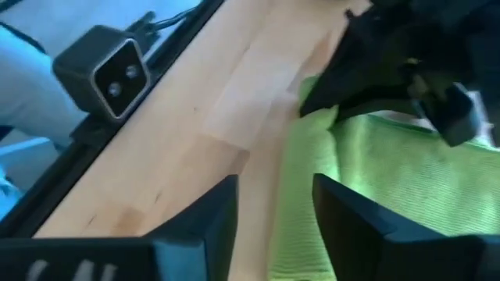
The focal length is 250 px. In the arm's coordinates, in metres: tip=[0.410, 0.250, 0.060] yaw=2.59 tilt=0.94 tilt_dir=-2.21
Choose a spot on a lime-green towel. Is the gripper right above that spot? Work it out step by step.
Lime-green towel: pixel (433, 180)
Going straight down, the gripper lands at: (257, 222)
Gap right in the image ≈ 0.127 m
Gap up in the image ≈ 0.031 m
Image right, in the arm's axes = (cos(yaw), sin(yaw)) = (cos(2.59), sin(2.59)) = (-0.852, 0.524)
Image up, in the arm's axes = (-sin(yaw), cos(yaw)) = (-0.524, -0.852)
Move = gap right × image right + gap up × image up = 0.127 × (-0.852, 0.524) + 0.031 × (-0.524, -0.852) = (-0.124, 0.040) m
New position = tip + move = (0.410, 0.250) + (-0.124, 0.040) = (0.286, 0.290) m
Distance to move = √((-0.124)² + 0.040²) = 0.130 m
Lined up (within 0.02 m)? 0.130 ≥ 0.02, so no
